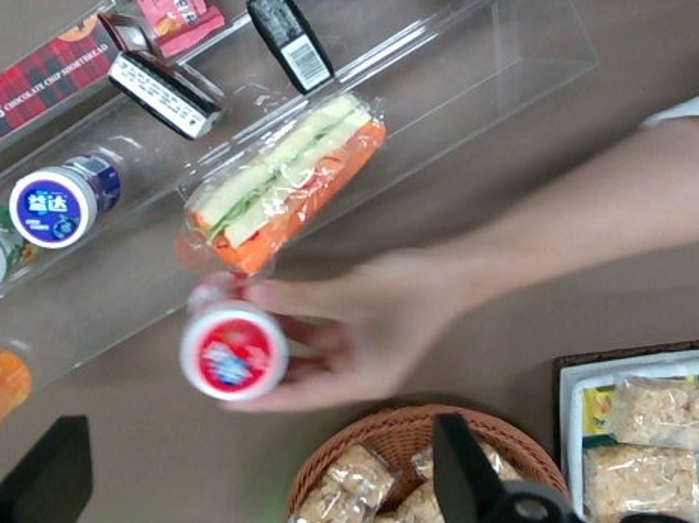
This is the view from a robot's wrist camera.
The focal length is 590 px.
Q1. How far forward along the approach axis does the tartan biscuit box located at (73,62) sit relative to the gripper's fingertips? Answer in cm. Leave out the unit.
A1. 29

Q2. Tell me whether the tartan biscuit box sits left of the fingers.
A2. yes

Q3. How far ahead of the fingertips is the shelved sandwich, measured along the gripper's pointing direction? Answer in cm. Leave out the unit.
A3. 17

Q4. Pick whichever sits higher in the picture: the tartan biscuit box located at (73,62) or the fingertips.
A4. the tartan biscuit box located at (73,62)

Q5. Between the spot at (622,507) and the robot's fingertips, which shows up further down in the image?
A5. the spot at (622,507)

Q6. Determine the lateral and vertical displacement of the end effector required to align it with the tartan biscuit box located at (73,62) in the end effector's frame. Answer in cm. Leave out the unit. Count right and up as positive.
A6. (-16, 13)

